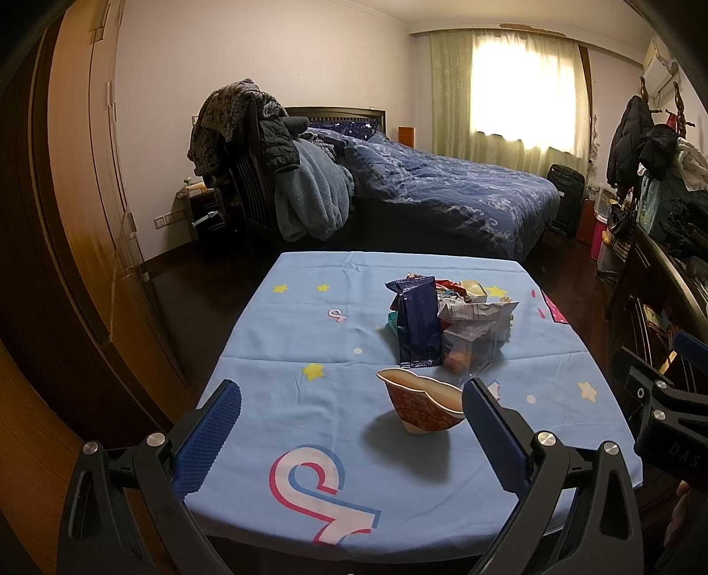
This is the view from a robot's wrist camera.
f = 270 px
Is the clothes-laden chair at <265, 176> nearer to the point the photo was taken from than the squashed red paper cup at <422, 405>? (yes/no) no
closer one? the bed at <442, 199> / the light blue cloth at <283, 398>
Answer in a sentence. The light blue cloth sits closer.
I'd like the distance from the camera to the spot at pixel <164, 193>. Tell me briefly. Roughly 1597mm.
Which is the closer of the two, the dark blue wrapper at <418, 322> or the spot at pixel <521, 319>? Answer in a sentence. The dark blue wrapper at <418, 322> is closer.
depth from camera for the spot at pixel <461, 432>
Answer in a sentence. It's 245mm away.
